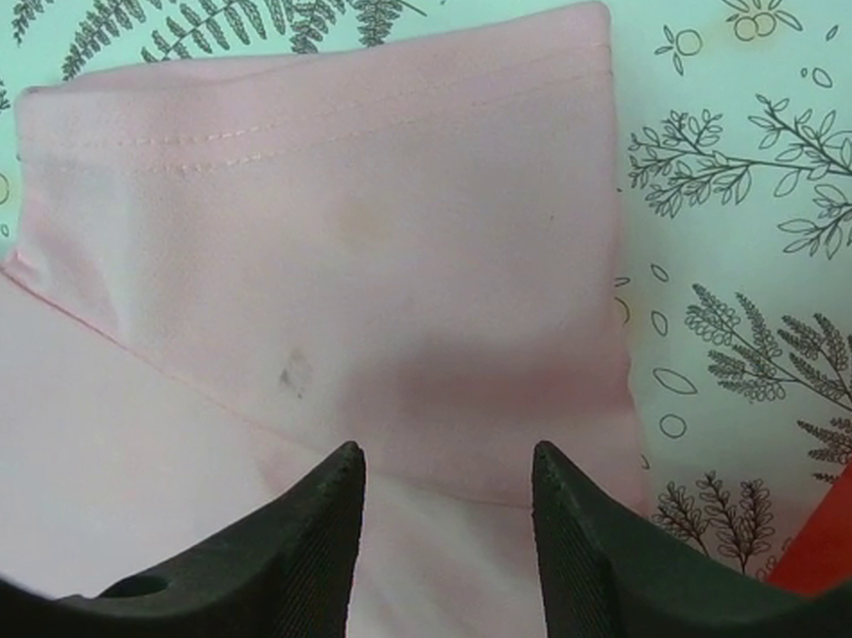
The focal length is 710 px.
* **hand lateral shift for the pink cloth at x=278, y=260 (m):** left 0.044
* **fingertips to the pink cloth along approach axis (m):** 0.058
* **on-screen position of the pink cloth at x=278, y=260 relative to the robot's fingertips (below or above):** above
